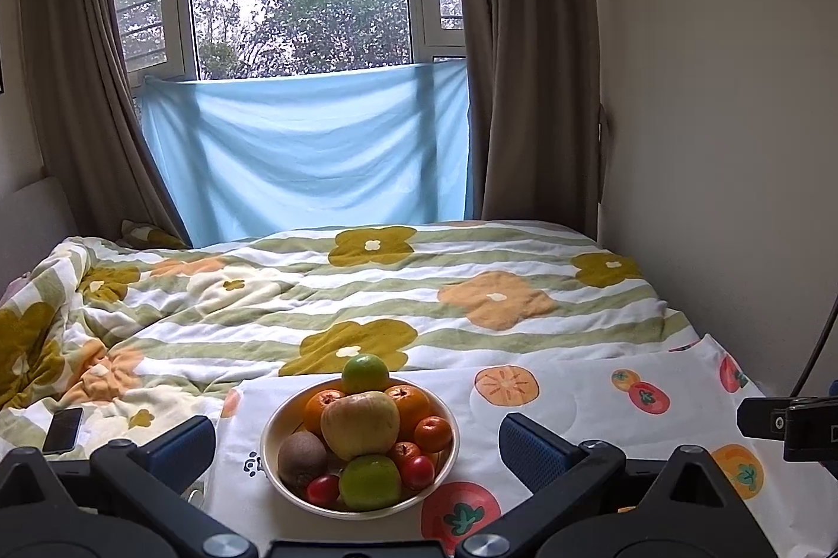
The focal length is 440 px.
What is the depth value of the flower-print quilt @ (144,339)?
A: 74.9 inches
B: 41.3 inches
B
Give your best guess for how wide the kiwi @ (303,457) is.
A: 2.1 inches
B: 3.9 inches
A
Between the kiwi @ (303,457) and the white fruit-print cloth @ (645,403), which is further from where the shot was taken?
A: the white fruit-print cloth
B: the kiwi
A
